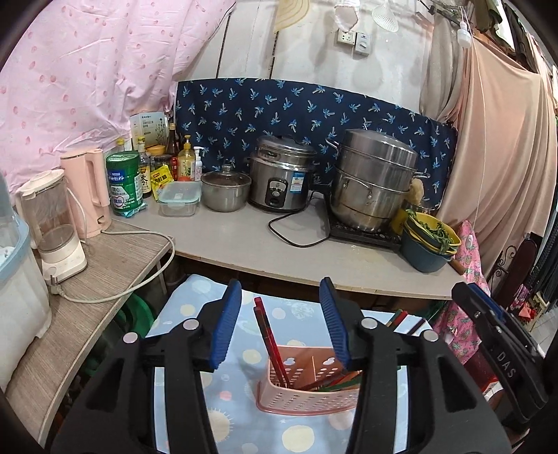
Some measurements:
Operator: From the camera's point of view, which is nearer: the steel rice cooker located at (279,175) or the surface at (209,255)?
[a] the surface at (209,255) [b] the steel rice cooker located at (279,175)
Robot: [a]
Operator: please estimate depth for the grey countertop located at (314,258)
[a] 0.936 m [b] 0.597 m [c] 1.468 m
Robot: [b]
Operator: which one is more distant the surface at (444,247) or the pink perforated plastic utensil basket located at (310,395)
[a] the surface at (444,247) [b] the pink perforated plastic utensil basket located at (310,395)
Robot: [a]
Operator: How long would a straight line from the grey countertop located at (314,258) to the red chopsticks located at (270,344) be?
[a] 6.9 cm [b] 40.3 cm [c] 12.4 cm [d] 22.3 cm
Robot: [b]
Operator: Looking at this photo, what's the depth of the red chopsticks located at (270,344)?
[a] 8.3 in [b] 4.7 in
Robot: [a]
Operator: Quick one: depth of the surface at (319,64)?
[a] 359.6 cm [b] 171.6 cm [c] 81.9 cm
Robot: [c]
